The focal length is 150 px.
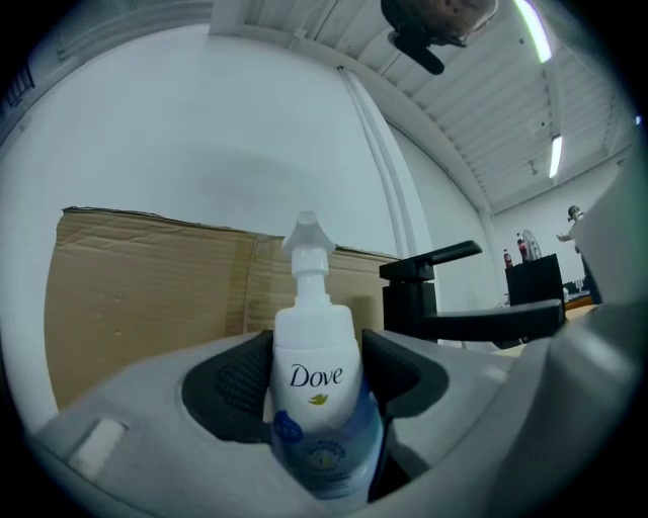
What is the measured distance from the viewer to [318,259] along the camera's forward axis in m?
0.085

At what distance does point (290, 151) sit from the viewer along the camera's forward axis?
255 mm

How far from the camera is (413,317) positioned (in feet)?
0.387

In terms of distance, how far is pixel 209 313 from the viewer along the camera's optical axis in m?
0.116

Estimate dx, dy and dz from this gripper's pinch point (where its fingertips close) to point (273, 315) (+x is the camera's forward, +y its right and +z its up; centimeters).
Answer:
(3.0, -5.4, -0.2)

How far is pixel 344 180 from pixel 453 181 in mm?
2658

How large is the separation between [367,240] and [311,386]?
24.7cm

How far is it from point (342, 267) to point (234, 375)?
0.157 m

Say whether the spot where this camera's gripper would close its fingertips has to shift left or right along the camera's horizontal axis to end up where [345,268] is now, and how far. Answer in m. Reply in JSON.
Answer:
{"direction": "right", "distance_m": 0.022}

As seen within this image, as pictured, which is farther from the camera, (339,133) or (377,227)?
(339,133)

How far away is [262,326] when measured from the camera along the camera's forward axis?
13.2 centimetres

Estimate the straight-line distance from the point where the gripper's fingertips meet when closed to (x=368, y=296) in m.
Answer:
0.098

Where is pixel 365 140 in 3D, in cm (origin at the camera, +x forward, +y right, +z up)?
(41.5, 14.1, 38.4)

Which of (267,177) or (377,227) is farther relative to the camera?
(377,227)

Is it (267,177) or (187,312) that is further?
(267,177)

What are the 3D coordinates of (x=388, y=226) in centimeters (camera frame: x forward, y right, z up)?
(31.5, 14.6, 7.0)

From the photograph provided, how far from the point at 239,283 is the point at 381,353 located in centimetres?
13.0

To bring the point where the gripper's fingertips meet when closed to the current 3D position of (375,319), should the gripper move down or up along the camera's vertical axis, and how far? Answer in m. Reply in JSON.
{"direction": "down", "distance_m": 0.028}

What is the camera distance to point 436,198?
3.622 ft

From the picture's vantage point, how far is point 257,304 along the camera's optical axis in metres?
0.136

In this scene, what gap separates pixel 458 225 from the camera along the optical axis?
1237mm

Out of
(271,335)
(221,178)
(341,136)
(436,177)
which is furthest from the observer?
(436,177)

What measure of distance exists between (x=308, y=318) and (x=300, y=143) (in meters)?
0.340

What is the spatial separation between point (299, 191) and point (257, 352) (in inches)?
9.07

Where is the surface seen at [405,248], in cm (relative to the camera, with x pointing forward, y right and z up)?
(30.5, 18.1, 2.1)

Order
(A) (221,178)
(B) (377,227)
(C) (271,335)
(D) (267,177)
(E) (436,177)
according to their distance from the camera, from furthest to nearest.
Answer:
(E) (436,177) → (B) (377,227) → (D) (267,177) → (A) (221,178) → (C) (271,335)

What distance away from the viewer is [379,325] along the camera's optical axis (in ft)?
0.618
